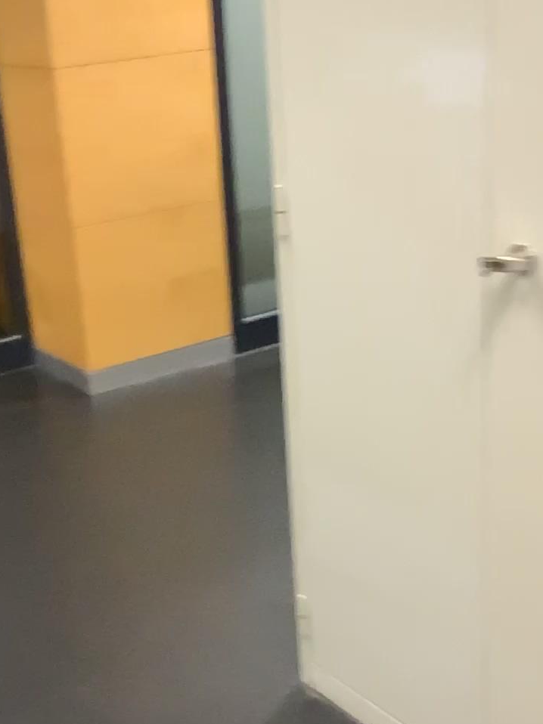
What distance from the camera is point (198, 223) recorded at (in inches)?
169

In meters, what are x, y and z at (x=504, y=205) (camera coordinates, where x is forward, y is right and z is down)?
(1.68, 0.32, -0.21)

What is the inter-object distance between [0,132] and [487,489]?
9.33 feet

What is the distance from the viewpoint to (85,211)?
12.9 feet

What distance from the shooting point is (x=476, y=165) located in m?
1.70

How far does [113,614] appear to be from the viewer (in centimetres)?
270

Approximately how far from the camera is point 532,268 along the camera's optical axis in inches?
65.5

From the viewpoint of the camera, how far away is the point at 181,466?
3.47 meters

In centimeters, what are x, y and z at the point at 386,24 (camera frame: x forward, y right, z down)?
(178, 16, -49)

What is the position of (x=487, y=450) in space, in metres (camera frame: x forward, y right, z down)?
(1.82, 0.32, 0.13)

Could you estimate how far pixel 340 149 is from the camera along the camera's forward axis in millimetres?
1934

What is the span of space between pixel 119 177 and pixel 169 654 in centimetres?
193

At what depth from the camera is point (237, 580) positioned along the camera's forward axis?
2839 mm

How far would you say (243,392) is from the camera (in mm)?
4060
